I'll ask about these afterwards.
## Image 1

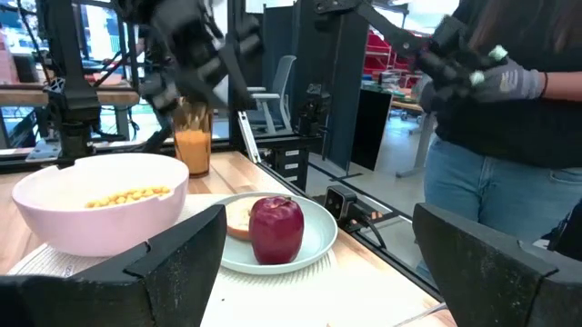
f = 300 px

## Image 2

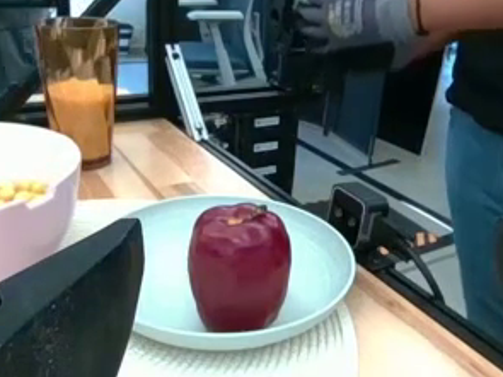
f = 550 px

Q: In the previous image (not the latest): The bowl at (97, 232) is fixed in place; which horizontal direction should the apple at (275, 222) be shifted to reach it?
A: Left
